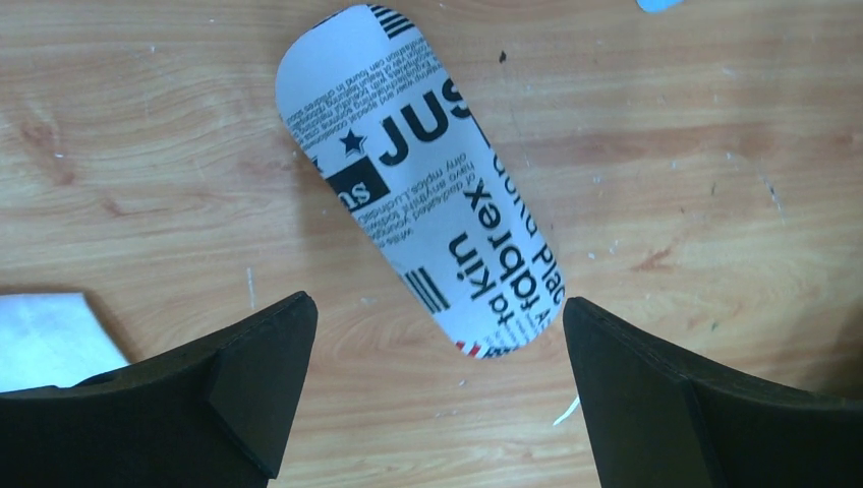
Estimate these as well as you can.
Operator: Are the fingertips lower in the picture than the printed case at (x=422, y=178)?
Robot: yes
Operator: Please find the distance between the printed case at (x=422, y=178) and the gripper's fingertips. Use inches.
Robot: 2
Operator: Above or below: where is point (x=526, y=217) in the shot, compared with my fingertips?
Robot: above
